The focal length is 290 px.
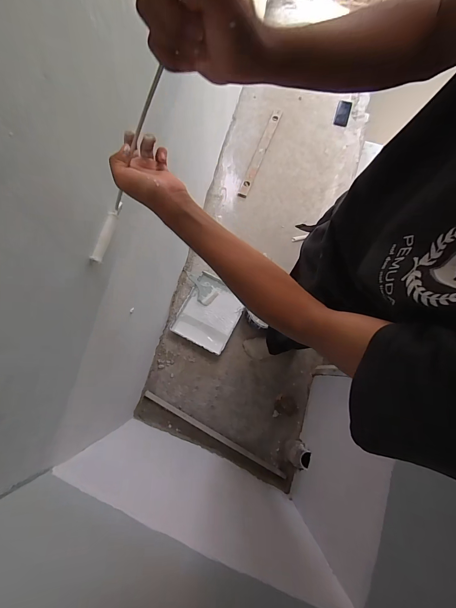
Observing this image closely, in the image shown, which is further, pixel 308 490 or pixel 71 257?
pixel 308 490

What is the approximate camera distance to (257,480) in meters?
1.257

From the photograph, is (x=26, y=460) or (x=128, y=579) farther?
(x=26, y=460)

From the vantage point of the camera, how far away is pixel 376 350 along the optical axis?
28.4 cm

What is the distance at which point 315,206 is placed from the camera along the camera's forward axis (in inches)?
67.31

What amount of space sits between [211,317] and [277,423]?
61.8cm

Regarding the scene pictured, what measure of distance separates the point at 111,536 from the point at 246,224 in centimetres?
148.1

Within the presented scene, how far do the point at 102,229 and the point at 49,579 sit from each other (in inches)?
23.17

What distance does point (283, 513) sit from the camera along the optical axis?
1080 mm

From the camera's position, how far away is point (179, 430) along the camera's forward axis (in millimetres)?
1395

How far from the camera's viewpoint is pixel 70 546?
460 mm

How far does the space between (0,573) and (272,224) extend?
5.389ft

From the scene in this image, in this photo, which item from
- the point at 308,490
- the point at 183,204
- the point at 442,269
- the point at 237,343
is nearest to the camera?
the point at 442,269

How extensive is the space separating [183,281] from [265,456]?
975 millimetres

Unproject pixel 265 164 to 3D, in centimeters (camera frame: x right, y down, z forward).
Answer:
(21.0, -80.9, 175.0)

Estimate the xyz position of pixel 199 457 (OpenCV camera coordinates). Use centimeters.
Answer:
(-12.9, 67.1, 123.7)

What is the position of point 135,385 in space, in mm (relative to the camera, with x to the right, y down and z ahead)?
(-457, 405, 1388)

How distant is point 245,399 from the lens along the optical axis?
1.465m

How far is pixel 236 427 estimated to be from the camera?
4.661ft

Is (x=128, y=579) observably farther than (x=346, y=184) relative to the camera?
No

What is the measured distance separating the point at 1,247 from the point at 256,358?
1.265 metres

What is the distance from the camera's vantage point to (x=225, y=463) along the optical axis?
129.8 centimetres

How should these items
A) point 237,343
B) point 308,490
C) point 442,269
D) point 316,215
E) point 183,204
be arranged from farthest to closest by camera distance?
1. point 316,215
2. point 237,343
3. point 308,490
4. point 183,204
5. point 442,269
